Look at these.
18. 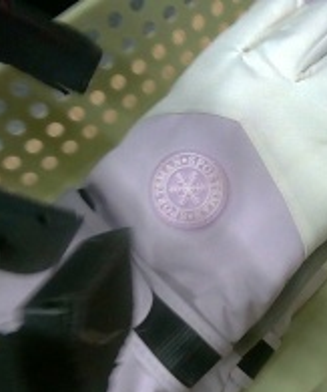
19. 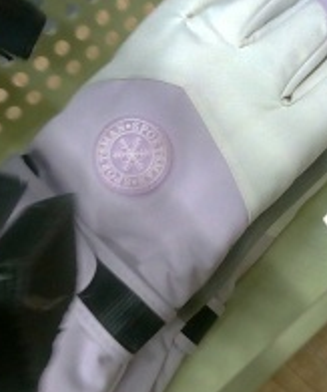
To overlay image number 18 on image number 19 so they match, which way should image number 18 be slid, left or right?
left

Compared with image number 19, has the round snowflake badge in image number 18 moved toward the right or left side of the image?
right

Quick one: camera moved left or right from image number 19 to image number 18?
left

